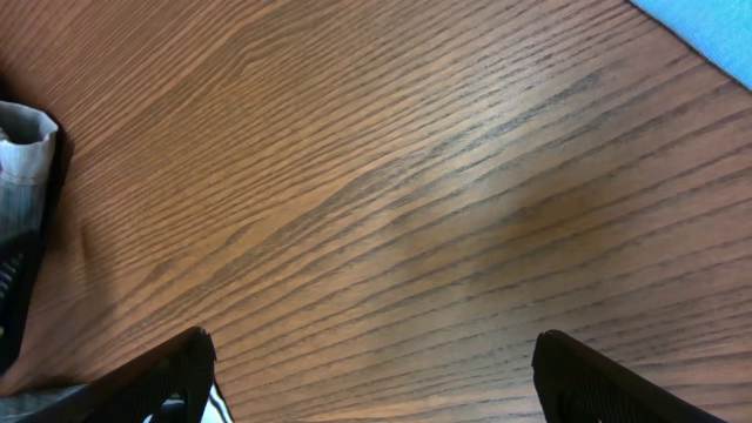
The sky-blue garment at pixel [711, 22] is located 16.5 cm from the end effector's fingertips.
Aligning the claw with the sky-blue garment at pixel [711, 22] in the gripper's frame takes 12.2 cm right and 7.6 cm up.
